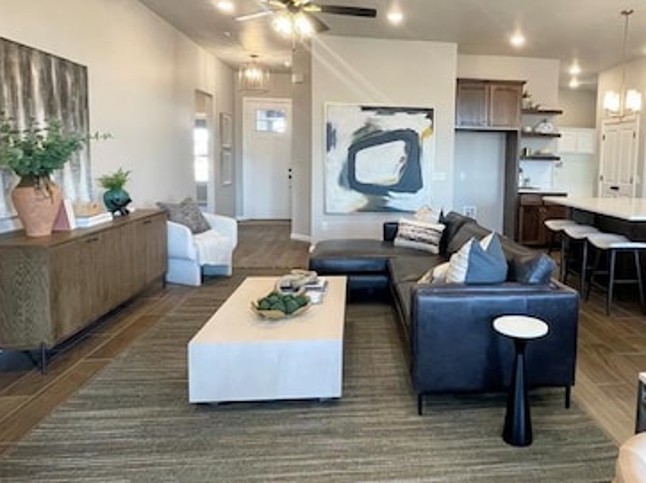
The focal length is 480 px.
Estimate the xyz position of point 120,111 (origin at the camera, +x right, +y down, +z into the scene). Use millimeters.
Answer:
(-1908, -1312, 5055)

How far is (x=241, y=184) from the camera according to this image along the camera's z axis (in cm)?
941

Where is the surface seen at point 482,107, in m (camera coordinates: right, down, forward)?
(2.27, -1.90, 6.26)

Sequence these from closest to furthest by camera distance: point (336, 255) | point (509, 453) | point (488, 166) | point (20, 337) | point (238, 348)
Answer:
point (509, 453)
point (238, 348)
point (20, 337)
point (336, 255)
point (488, 166)

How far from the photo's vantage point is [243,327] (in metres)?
2.88

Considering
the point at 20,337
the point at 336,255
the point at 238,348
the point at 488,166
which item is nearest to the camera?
the point at 238,348

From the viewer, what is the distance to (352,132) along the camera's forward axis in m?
6.13

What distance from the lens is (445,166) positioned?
6134 mm

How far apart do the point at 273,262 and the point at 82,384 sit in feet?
10.2

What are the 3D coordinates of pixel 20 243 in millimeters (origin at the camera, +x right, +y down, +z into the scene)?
(-1744, -20, 3286)

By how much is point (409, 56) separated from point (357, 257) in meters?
3.11

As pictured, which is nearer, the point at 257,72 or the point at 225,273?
the point at 225,273

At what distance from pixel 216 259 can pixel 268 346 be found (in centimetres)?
289

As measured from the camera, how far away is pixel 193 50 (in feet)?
22.6

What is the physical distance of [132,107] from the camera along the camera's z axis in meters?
5.30

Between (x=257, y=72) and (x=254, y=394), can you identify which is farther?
(x=257, y=72)

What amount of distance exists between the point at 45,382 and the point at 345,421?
6.06ft

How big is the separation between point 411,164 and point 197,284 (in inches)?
115

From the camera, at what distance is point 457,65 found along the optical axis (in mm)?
6596

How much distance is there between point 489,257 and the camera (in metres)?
2.59

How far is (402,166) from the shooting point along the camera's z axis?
6115 millimetres

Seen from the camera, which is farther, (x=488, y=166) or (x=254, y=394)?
(x=488, y=166)

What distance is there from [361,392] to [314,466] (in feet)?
2.11
